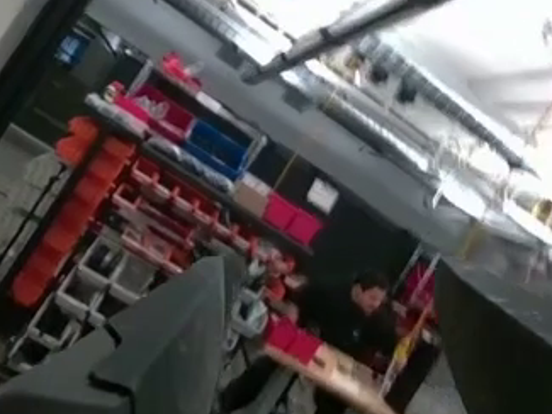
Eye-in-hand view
| range to the surface at x=466, y=360 (m) | 0.1 |
| deeper of the surface at x=379, y=2 and the surface at x=185, y=29 | surface at x=185, y=29 |
| true distance the surface at x=466, y=360 to the surface at x=272, y=296 (m) | 2.4 |
| camera range to the surface at x=160, y=258 (m) | 2.4 |
